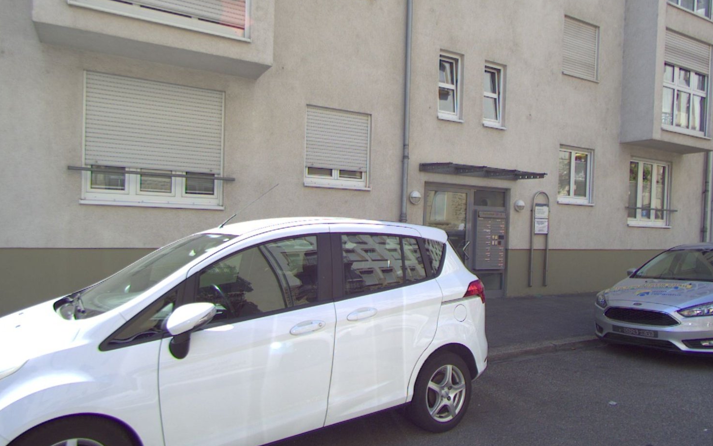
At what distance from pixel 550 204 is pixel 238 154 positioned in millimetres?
6961

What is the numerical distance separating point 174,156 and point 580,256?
29.9 feet

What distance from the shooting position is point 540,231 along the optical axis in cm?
1045

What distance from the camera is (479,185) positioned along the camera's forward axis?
383 inches

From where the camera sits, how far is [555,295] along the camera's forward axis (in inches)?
397

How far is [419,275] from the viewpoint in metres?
3.48

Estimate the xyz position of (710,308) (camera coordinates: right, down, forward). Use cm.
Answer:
(414, 96, 556)

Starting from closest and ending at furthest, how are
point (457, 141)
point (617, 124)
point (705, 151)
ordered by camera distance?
point (457, 141) < point (617, 124) < point (705, 151)

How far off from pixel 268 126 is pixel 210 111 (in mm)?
880

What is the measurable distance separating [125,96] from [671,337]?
7.54m

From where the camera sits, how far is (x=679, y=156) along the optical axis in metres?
13.0

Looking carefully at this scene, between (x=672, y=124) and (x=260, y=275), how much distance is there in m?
11.7

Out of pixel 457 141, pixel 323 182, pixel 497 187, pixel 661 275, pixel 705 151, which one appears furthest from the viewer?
pixel 705 151

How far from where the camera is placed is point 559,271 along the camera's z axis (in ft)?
35.5

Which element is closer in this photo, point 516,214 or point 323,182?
point 323,182

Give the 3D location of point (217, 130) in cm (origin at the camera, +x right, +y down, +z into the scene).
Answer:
(-209, -133, 720)

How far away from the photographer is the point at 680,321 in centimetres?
550

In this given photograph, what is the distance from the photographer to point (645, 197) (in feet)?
41.2

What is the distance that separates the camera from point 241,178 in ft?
24.0

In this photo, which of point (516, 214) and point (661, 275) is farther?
point (516, 214)

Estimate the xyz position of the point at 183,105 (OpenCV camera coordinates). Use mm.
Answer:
(-2509, -1632, 6969)

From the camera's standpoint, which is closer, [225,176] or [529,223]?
[225,176]

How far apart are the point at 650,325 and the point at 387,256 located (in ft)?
11.9
